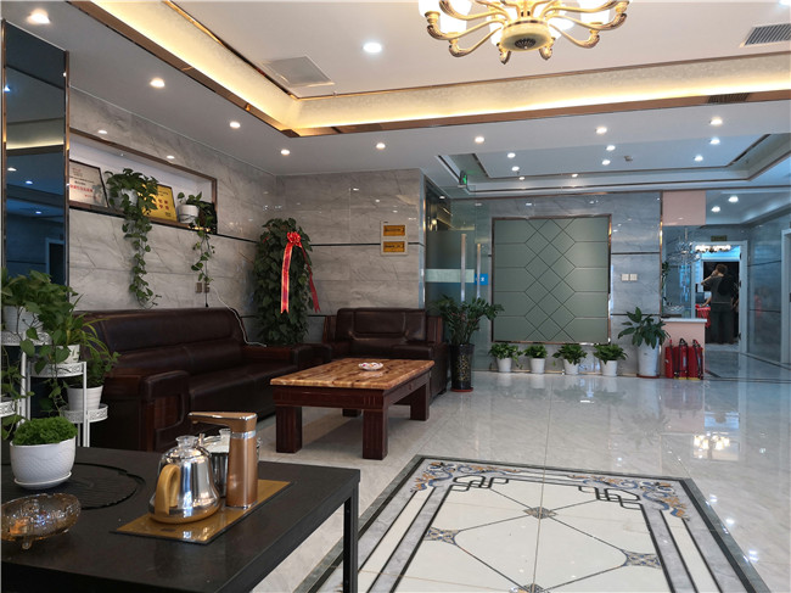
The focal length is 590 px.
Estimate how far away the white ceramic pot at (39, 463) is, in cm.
139.0
